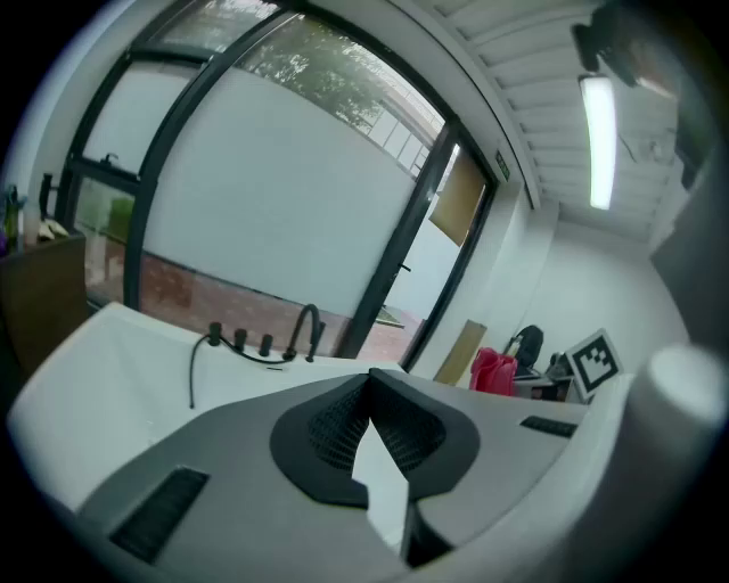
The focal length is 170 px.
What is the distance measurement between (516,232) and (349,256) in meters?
1.711

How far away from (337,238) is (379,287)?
462 millimetres

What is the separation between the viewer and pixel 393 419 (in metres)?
0.080

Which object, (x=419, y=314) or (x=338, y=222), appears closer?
(x=338, y=222)

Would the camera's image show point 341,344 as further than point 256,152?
Yes

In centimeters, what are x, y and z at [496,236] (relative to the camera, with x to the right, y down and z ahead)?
(129.7, -54.0, 144.8)

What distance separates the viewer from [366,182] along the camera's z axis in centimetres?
100.6

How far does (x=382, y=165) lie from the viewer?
1006 mm

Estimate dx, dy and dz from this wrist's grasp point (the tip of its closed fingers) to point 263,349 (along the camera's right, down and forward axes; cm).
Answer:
(-40.2, 17.4, 47.5)

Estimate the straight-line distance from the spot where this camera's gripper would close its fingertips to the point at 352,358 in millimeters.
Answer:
1391

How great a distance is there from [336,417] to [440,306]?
181.2 centimetres

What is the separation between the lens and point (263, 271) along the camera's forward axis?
0.930 meters

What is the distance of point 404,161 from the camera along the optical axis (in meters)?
1.060

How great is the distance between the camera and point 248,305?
3.131 feet

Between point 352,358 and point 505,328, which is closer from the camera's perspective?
point 352,358

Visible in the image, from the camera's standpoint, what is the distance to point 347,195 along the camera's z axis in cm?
98.9

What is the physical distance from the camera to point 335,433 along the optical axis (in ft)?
0.231

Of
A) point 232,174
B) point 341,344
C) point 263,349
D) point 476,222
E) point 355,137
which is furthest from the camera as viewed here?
point 476,222

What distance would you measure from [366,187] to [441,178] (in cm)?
67.8

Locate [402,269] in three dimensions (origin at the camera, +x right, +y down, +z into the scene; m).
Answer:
(0.287, -0.166, 1.347)

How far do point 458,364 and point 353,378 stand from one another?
2.013 metres

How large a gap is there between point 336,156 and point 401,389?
1.178 meters

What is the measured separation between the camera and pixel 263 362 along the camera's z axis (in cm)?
55.9

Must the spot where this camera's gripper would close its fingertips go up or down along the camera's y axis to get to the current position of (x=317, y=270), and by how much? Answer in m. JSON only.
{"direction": "up", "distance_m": 0.179}

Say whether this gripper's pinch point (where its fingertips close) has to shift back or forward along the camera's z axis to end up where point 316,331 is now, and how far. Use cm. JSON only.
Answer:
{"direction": "forward", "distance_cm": 42.6}

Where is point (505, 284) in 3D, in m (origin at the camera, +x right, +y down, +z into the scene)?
(1.428, -0.061, 1.496)

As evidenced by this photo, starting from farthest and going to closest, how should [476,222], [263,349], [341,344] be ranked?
1. [476,222]
2. [341,344]
3. [263,349]
